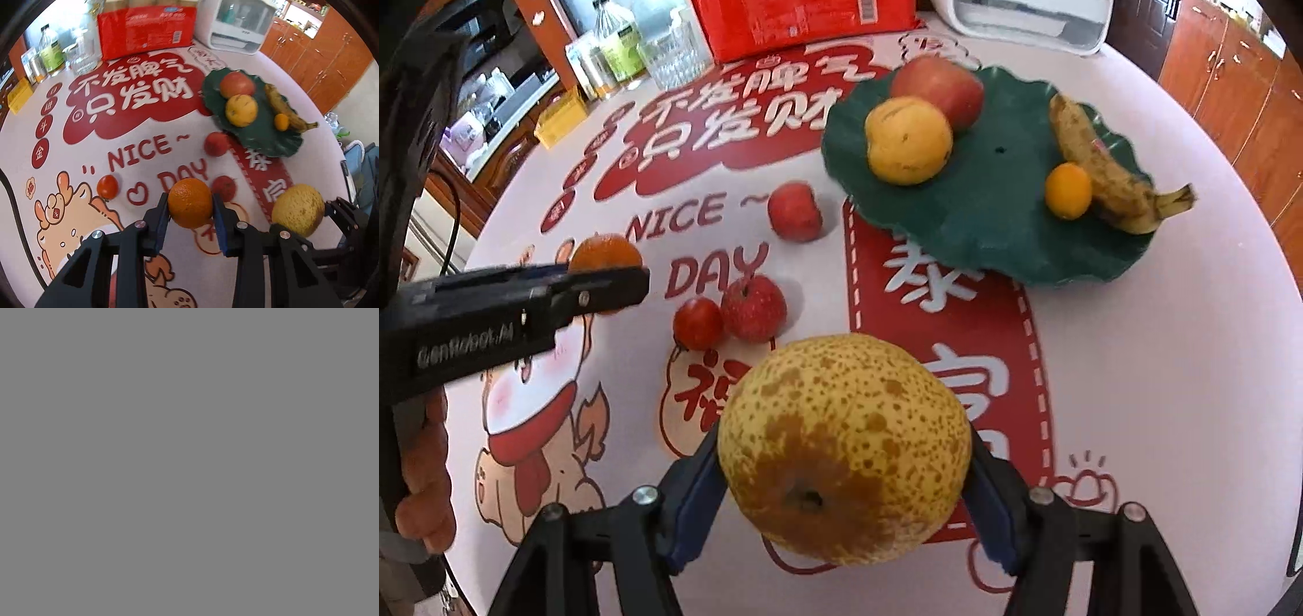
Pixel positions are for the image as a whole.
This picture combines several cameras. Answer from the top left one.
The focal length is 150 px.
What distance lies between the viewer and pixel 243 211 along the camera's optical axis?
0.600 feet

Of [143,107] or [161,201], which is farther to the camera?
[143,107]

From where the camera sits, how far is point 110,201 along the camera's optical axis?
16.0cm

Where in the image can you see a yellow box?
(20, 98)

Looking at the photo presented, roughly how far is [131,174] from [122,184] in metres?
0.02

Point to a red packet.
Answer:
[147,30]

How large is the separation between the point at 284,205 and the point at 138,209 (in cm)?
16.6

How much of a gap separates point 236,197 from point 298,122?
206 millimetres

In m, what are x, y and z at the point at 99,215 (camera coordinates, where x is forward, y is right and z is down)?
(0.149, -0.112, 0.070)

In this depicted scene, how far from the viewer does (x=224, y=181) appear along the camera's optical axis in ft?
0.56

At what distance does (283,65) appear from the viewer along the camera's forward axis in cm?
127.3

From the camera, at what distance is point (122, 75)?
26.0cm

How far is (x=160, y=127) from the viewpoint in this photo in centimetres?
21.6

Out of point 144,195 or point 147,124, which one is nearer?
point 144,195

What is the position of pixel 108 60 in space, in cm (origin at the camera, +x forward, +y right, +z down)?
(28.7, -22.1, -27.8)

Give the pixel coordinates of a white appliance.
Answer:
[239, 30]

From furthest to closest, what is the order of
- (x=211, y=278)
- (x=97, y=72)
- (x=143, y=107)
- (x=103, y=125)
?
(x=97, y=72)
(x=143, y=107)
(x=103, y=125)
(x=211, y=278)

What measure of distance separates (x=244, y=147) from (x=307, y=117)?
1.076 ft

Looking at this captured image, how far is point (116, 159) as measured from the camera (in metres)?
0.18

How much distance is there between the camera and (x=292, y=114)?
0.781ft

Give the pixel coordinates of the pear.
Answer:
[297,210]

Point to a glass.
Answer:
[82, 59]
